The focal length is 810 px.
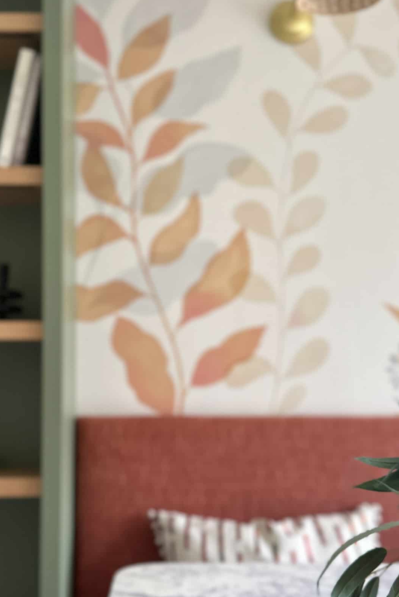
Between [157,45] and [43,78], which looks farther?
[157,45]

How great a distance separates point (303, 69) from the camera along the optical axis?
2.35 meters

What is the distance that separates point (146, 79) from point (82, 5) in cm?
28

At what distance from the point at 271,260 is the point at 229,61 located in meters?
0.58

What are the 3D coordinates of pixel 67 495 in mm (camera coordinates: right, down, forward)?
(-331, 492, 1992)

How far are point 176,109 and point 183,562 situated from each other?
1238 mm

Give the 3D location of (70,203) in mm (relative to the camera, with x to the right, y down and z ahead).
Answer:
(-340, -250, 2153)

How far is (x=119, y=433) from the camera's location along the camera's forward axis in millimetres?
2134

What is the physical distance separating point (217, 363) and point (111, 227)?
0.48 metres

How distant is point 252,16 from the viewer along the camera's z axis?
2.36 meters

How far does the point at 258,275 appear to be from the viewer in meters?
2.29

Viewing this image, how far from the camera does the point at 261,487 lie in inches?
83.7

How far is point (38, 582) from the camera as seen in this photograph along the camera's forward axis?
85.4 inches

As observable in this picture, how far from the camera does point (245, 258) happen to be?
7.53 feet

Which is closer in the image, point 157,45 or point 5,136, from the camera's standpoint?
point 5,136

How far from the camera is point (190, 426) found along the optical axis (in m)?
2.16

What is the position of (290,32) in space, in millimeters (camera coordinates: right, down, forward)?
(255, -742, 2310)

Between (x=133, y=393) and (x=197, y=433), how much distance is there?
0.76 ft

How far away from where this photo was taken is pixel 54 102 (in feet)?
6.42

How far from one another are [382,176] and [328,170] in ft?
0.51
